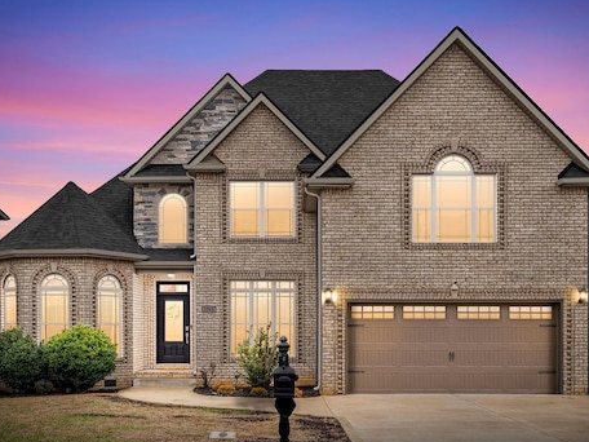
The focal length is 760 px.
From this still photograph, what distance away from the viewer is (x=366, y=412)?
16.5 metres

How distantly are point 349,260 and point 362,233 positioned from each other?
2.67 ft

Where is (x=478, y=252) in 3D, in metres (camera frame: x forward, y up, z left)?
(20.37, -0.85, -4.96)

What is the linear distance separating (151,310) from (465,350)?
9.76m

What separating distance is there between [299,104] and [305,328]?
796 centimetres

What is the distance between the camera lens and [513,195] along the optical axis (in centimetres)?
2041

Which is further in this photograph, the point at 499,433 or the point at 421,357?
the point at 421,357

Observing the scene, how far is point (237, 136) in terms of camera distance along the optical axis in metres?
23.0

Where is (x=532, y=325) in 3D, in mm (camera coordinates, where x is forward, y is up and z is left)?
(20622, -2837, -6501)

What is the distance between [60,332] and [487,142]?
43.3ft

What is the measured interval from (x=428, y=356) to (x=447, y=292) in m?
1.82

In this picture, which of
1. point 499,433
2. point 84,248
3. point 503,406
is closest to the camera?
point 499,433

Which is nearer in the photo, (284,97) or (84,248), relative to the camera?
(84,248)

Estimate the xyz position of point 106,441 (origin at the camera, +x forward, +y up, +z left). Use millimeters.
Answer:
(12553, -3678, 3139)

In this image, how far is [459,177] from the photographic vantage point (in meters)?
20.6

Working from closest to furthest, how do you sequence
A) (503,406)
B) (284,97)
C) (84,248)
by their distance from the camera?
(503,406) < (84,248) < (284,97)

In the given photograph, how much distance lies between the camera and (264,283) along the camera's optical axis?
2294 centimetres

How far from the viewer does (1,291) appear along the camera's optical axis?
2232 cm

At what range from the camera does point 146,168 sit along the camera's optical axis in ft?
80.2

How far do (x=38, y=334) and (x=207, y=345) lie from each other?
16.0 feet

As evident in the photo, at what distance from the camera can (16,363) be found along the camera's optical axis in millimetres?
19906

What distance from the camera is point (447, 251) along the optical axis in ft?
66.9

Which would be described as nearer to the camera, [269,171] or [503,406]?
[503,406]
